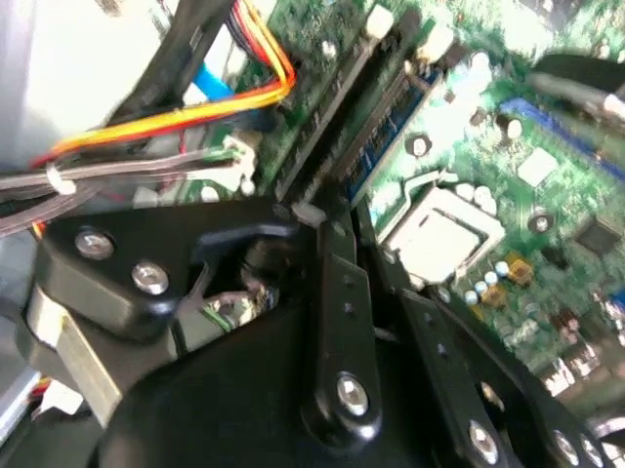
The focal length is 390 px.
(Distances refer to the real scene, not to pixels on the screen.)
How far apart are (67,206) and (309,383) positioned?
0.113 metres

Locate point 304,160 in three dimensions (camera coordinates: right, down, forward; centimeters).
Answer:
(-0.3, -2.8, 15.3)

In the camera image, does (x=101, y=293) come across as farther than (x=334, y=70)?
No

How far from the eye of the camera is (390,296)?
109mm

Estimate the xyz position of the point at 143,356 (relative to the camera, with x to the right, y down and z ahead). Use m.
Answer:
(-0.032, 0.024, 0.073)

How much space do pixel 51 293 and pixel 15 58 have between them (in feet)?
0.517

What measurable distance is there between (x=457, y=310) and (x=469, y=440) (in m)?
0.056

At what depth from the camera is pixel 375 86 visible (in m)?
0.153

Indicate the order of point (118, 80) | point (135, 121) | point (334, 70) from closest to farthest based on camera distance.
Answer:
point (135, 121) < point (334, 70) < point (118, 80)

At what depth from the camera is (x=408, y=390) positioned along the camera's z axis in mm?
81

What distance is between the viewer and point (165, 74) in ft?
0.347

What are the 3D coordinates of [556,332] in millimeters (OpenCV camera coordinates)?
(143, 60, 223)

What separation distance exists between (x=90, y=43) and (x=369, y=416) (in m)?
0.188

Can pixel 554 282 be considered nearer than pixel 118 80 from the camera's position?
No

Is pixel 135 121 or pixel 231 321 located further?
pixel 231 321

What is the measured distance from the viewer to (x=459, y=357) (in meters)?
0.088

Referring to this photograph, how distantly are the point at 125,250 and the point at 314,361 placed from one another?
0.044 m

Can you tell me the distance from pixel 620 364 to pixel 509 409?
154 millimetres

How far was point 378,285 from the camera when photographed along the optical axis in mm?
116

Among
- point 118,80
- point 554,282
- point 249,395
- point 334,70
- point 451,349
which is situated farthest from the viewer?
point 554,282

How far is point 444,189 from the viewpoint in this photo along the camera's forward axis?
175 millimetres

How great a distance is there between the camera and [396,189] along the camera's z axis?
0.179m

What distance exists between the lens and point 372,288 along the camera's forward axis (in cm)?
11.8
